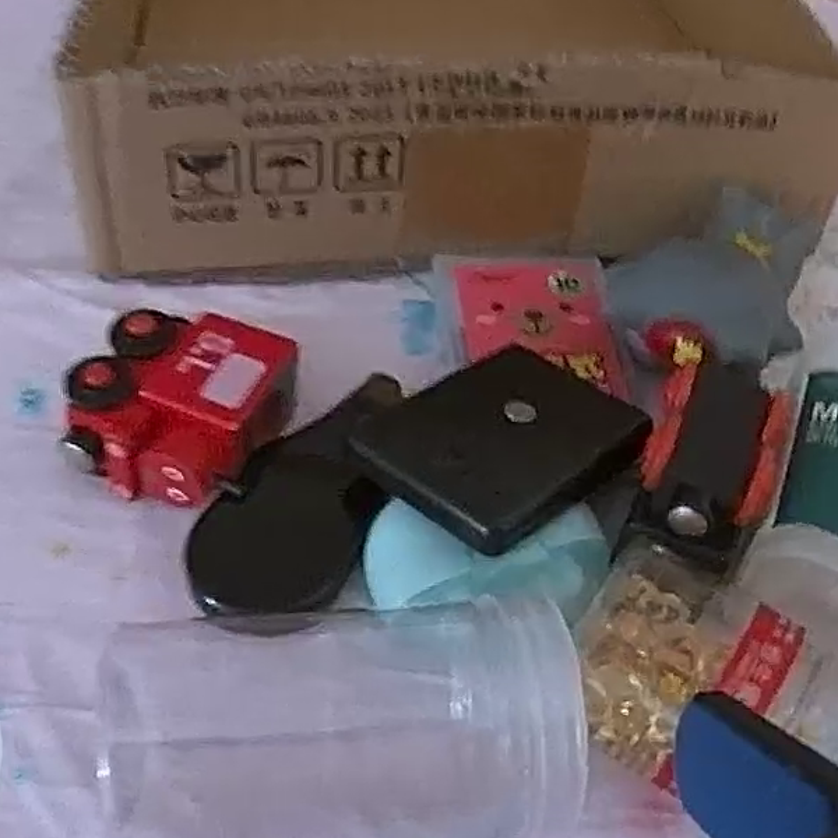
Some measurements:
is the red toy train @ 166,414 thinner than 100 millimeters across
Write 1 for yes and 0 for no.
1
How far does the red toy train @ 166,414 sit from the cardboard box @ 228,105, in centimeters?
9 centimeters
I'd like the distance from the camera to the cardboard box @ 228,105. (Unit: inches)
11 inches
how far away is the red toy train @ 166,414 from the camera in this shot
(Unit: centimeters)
26 centimeters
